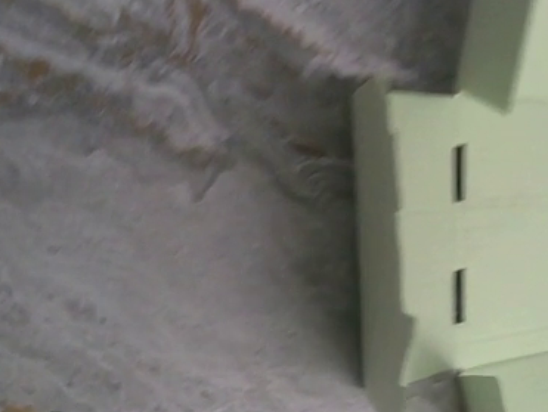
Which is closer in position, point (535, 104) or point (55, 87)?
point (55, 87)

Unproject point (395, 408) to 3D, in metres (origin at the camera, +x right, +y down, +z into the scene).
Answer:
(0.037, 0.062, 0.172)

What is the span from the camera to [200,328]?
0.16 m

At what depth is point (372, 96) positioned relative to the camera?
0.625ft

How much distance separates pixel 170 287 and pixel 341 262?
58 millimetres

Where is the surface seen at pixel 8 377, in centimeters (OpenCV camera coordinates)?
(-6.1, 4.0, 13.9)

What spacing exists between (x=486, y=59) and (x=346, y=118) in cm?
5.2

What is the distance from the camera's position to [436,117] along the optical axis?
0.640 feet

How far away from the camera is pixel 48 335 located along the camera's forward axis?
0.14 metres

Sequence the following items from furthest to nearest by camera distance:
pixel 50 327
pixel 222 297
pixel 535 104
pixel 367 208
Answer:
pixel 535 104 → pixel 367 208 → pixel 222 297 → pixel 50 327

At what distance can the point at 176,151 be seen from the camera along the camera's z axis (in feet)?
0.55

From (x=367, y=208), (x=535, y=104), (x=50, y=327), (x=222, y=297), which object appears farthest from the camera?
(x=535, y=104)

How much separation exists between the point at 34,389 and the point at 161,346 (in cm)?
3.1

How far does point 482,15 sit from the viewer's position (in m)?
0.20

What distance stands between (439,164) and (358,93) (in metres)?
0.04

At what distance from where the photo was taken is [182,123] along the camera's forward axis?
6.74 inches

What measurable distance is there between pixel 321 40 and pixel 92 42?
7.6 cm

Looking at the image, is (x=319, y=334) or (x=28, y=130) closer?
(x=28, y=130)

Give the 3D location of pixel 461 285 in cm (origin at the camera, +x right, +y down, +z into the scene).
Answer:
(6.9, 2.9, 20.5)

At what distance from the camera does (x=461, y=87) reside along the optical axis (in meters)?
0.21

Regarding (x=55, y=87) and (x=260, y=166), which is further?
(x=260, y=166)

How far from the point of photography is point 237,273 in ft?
0.56

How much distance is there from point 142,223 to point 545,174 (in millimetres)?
153
